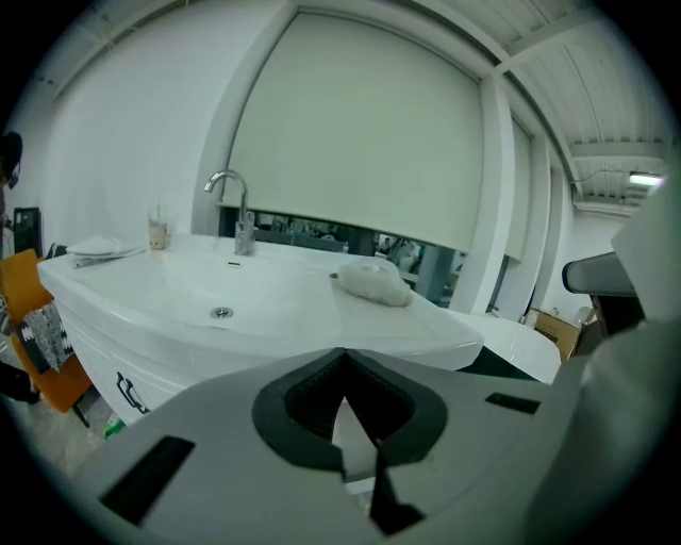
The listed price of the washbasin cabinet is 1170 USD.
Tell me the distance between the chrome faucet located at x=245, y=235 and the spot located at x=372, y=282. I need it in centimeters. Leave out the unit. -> 41.1
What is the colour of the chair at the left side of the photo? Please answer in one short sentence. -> The chair is orange.
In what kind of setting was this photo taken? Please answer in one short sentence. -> The photo was taken indoors, in a room with white walls and a large window covered by a blind.
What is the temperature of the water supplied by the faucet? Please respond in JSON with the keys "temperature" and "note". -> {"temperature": null, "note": "The water temperature cannot be determined from the photo."}
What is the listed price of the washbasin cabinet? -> 1170 USD
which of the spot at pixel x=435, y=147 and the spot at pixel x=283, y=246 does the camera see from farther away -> spot at pixel x=435, y=147
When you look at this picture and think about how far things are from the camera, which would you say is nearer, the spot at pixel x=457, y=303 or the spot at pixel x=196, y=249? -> spot at pixel x=196, y=249
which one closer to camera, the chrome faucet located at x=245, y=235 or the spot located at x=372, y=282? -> spot located at x=372, y=282
